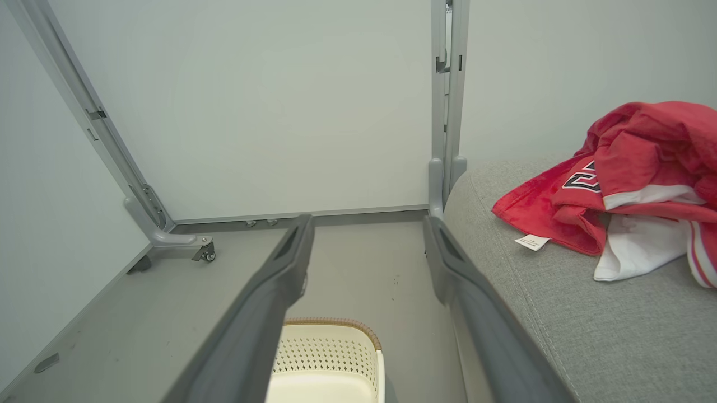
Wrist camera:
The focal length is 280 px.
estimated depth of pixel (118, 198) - 0.798 meters
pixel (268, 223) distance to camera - 1.057 meters
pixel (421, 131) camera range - 0.760 meters
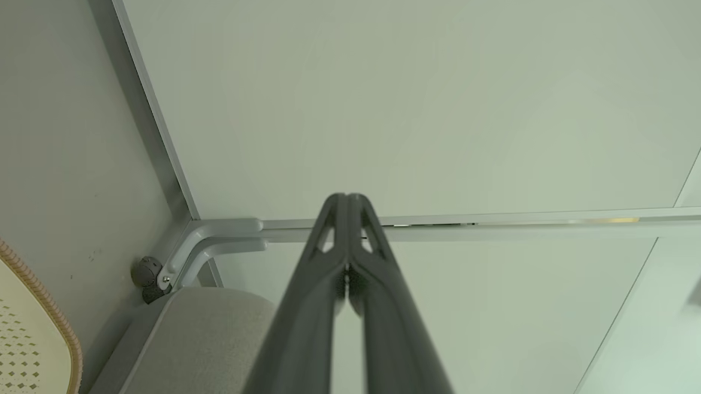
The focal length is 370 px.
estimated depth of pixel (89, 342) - 0.637 meters
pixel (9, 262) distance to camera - 0.350 meters
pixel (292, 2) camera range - 0.626 meters
